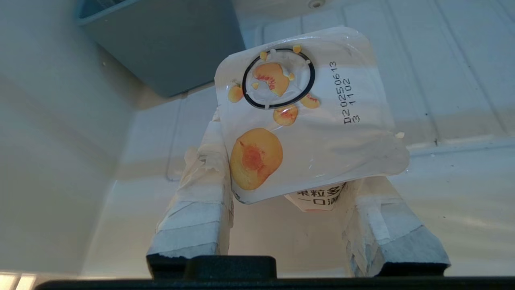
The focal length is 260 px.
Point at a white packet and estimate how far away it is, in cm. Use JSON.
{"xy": [308, 128], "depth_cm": 9.3}
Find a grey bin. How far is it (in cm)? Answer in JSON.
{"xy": [170, 37], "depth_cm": 21.6}
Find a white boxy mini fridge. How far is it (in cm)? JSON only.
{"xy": [97, 137], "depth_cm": 22.9}
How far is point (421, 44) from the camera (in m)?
0.22
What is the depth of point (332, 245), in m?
0.17
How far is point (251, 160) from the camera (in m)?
0.10
